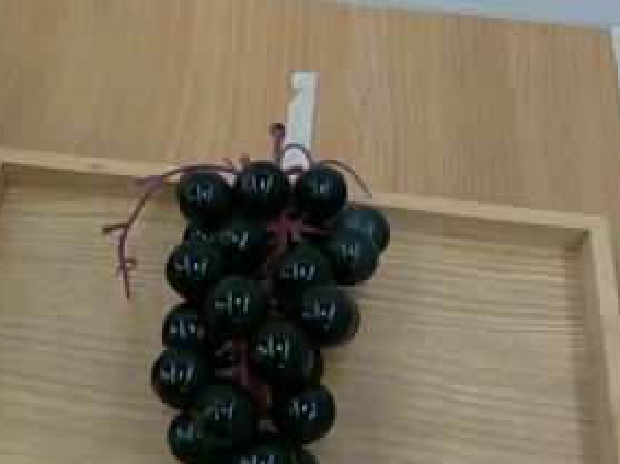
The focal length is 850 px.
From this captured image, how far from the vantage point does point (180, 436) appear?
263 millimetres

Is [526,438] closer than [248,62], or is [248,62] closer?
[526,438]

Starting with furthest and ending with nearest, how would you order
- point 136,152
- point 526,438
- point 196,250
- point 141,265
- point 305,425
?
point 136,152 > point 141,265 > point 526,438 > point 196,250 > point 305,425

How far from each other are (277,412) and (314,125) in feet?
0.591

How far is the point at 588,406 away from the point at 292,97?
0.650ft

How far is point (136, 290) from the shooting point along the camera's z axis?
334 mm

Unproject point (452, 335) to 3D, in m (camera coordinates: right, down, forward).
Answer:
(0.055, 0.041, 0.335)

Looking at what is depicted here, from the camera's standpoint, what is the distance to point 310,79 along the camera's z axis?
42.8 centimetres

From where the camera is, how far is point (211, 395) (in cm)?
25.2

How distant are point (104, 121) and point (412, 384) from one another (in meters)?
0.192

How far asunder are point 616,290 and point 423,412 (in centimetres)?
9.0

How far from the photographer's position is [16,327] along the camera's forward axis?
0.319 metres

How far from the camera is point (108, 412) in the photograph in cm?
30.1

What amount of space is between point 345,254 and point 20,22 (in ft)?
0.793

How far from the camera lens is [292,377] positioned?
26.1cm

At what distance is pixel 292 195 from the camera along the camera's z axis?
328 mm

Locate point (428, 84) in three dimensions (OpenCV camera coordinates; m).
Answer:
(0.057, -0.071, 0.432)

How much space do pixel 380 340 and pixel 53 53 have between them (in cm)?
22.4

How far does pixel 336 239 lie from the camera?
0.300 metres

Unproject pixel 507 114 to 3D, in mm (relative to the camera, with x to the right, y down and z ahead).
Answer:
(93, -55, 423)

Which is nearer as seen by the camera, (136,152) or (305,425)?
(305,425)

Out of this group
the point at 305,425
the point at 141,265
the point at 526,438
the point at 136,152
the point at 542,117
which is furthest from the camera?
the point at 542,117

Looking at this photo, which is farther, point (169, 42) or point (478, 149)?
point (169, 42)
